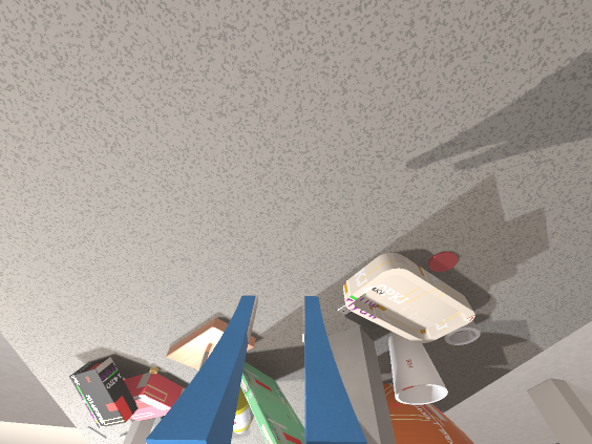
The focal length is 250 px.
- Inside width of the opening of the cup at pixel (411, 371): 0.045m
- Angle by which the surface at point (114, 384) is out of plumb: 0°
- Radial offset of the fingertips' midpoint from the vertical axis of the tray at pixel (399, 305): 0.156m
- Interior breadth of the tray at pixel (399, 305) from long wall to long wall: 0.055m
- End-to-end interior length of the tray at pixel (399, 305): 0.107m
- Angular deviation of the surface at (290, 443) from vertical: 40°
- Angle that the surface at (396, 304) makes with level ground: 0°
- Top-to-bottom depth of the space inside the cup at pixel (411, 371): 0.052m
